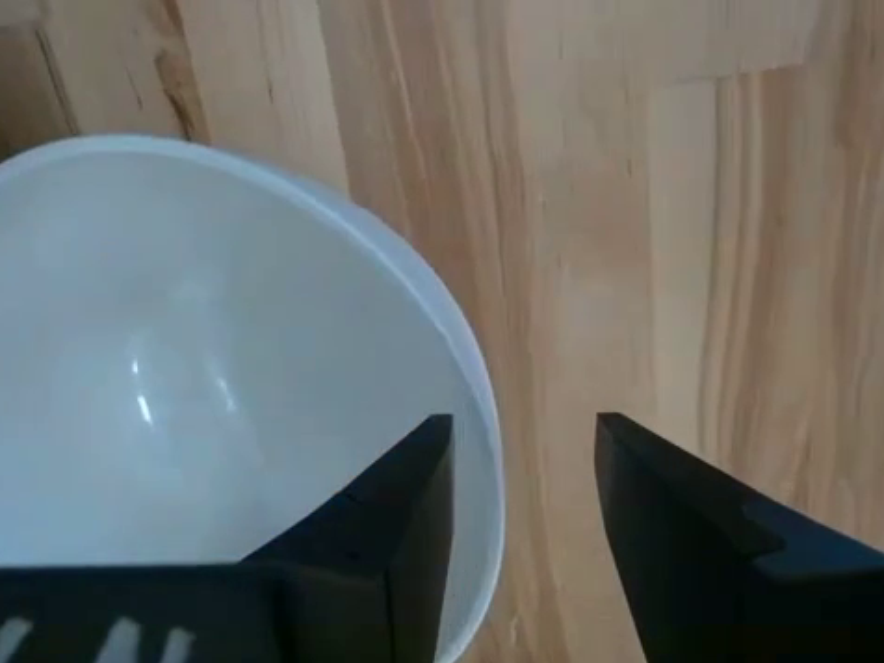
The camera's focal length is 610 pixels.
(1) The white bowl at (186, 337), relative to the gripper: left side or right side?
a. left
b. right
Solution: a
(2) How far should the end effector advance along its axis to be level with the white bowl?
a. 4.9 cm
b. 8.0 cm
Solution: b
